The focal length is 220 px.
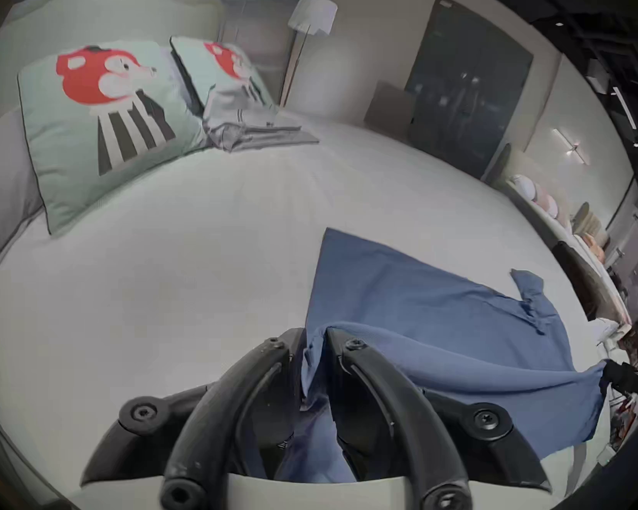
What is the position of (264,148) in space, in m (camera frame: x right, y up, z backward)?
(-0.139, 0.269, -0.501)

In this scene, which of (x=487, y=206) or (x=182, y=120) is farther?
(x=487, y=206)

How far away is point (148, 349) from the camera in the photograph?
15.1cm

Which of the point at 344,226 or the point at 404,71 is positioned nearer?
the point at 344,226

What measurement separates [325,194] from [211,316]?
11.80 inches

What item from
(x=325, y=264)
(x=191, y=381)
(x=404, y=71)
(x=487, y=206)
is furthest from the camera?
(x=404, y=71)

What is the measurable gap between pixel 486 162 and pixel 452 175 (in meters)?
2.206

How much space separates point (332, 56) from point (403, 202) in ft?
7.846

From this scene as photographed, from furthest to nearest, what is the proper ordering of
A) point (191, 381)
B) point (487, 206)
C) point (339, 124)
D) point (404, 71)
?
point (404, 71) > point (339, 124) > point (487, 206) > point (191, 381)

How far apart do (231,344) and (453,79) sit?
9.756ft

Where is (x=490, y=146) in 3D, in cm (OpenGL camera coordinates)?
(221.3, 134.5, -201.3)

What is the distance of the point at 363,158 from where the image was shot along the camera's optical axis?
24.65 inches

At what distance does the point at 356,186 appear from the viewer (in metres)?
0.465

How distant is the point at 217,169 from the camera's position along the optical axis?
1.250 ft

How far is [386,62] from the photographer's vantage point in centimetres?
168.1

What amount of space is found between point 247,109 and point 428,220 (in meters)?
0.628

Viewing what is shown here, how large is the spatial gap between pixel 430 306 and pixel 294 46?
280.4 centimetres

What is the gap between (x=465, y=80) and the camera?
157.8 centimetres

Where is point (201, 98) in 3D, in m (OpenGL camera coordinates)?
(-0.364, 0.471, -0.488)

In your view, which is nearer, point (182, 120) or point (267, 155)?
point (182, 120)

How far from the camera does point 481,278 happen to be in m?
0.345

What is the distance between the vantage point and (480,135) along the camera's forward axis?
196.5 cm

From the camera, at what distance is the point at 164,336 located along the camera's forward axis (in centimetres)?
16.5
